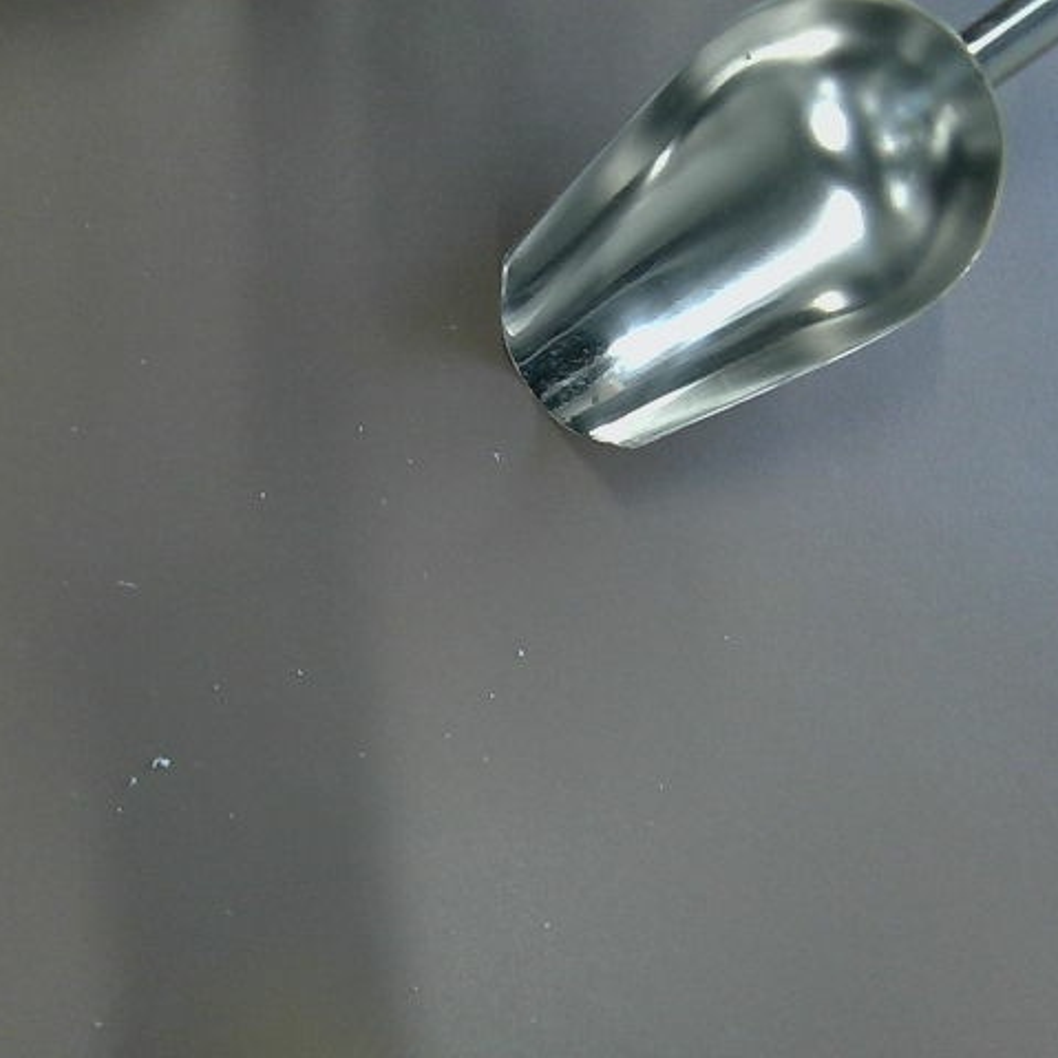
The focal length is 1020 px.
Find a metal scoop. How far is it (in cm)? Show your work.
Location: (798, 195)
Endpoints: (695, 60), (928, 304)
Size in the image = √((928 − 695)² + (304 − 60)²) = 337 px
True size ≈ 9.5 cm
Depth = focal length × true size / size in the image = 1020 × 9.5 / 337 = 28.8 cm
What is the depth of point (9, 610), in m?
0.32
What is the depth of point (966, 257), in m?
0.28
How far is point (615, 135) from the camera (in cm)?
32.3
